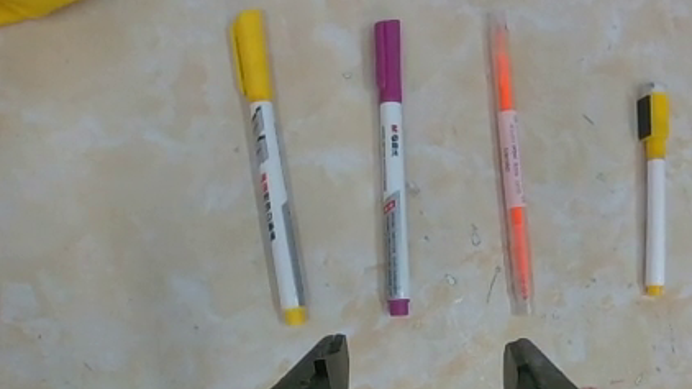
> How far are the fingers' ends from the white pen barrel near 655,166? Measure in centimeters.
23.6 cm.
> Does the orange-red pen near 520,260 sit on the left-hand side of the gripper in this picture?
No.
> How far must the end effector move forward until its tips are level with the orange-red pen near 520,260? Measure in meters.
Roughly 0.127 m.
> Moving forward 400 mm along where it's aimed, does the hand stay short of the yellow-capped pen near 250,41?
No.
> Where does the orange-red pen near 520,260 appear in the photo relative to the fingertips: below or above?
The orange-red pen near 520,260 appears above the fingertips in the photo.
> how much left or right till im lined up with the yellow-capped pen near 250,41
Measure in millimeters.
Probably 80 mm to the left.
